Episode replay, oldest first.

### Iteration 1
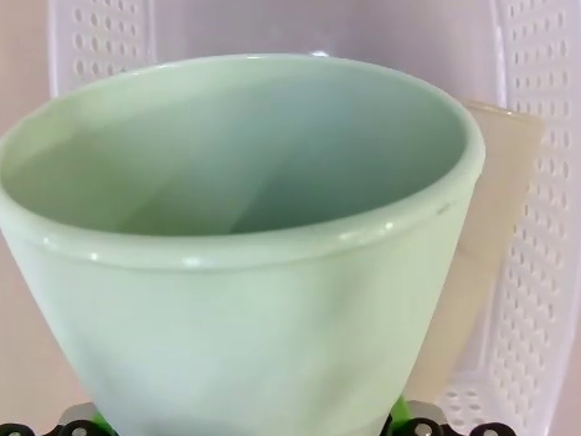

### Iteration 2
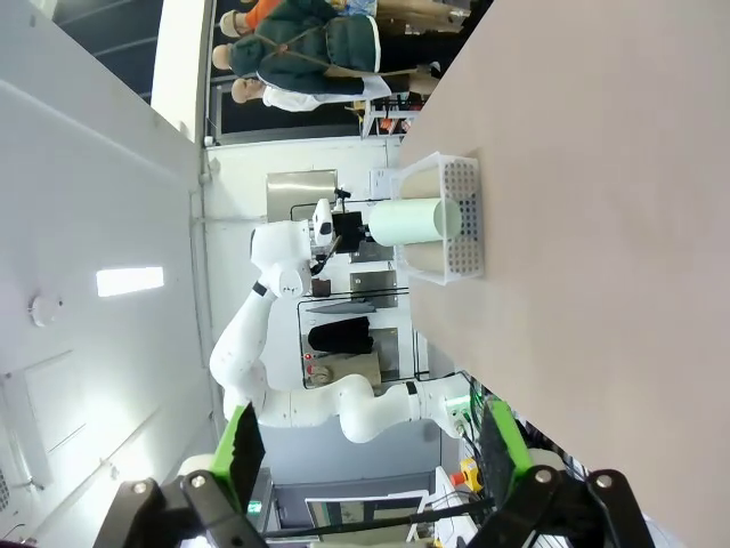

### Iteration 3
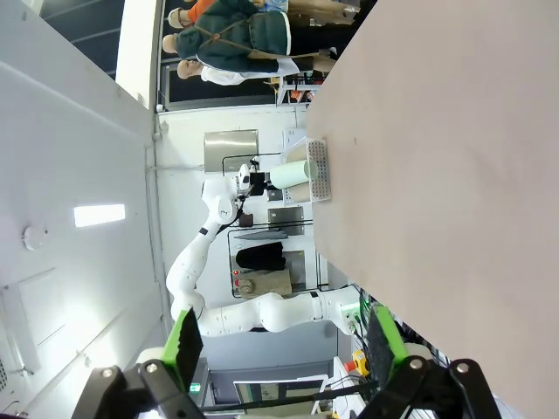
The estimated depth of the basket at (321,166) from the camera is 100.9cm.
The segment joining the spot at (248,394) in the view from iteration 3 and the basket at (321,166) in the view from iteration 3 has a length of 91.1cm.
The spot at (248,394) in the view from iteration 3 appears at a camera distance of 113.5cm.
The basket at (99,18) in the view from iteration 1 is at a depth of 18.0cm.
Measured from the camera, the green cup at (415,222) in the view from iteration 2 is 64.8cm away.
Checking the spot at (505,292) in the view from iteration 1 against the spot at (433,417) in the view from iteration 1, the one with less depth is the spot at (433,417) in the view from iteration 1.
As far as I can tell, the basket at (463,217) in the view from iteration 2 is 64.8cm from the camera.
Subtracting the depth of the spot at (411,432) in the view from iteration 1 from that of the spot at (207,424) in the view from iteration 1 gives -2.7cm.
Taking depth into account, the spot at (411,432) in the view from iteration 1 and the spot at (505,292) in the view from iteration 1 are 15.4cm apart.
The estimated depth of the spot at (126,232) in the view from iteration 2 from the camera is 255.6cm.
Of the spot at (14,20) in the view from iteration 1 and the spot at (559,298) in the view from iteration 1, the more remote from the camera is the spot at (14,20) in the view from iteration 1.
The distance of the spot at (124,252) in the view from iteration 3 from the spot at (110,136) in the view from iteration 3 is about 122.5cm.
